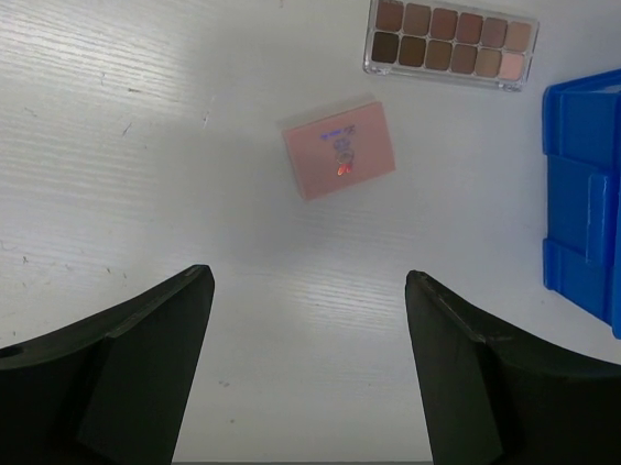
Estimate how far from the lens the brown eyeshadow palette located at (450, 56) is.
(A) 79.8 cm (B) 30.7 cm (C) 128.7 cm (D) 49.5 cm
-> (B) 30.7 cm
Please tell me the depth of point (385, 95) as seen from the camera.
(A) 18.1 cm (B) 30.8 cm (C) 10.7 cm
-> (B) 30.8 cm
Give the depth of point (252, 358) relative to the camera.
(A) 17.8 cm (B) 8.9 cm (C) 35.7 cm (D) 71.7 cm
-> (C) 35.7 cm
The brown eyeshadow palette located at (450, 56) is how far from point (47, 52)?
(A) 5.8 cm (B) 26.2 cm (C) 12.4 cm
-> (B) 26.2 cm
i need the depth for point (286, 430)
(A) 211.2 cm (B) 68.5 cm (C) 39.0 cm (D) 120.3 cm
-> (C) 39.0 cm
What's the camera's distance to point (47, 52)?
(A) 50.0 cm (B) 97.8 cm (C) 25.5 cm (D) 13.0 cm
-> (C) 25.5 cm
